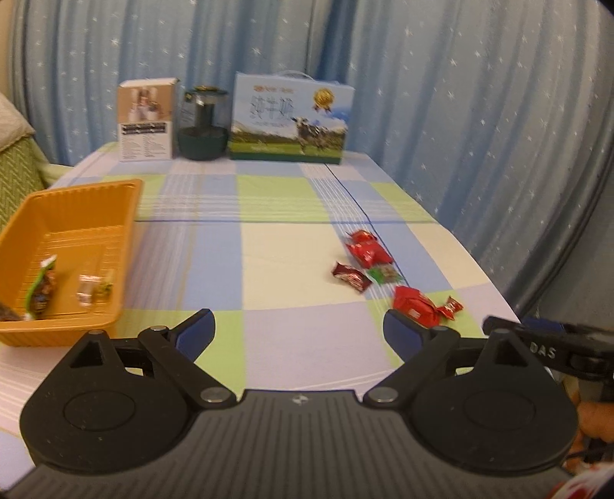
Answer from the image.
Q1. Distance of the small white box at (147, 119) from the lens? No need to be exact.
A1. ~529 mm

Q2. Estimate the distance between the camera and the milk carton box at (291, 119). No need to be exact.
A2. ~610 mm

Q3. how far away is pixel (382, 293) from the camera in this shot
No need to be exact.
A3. ~351 mm

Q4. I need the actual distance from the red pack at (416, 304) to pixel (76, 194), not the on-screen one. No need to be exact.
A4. ~489 mm

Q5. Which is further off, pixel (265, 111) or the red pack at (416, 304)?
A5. Pixel (265, 111)

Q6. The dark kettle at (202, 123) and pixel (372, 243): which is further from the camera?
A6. The dark kettle at (202, 123)

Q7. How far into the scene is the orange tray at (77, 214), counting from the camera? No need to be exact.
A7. ~337 mm

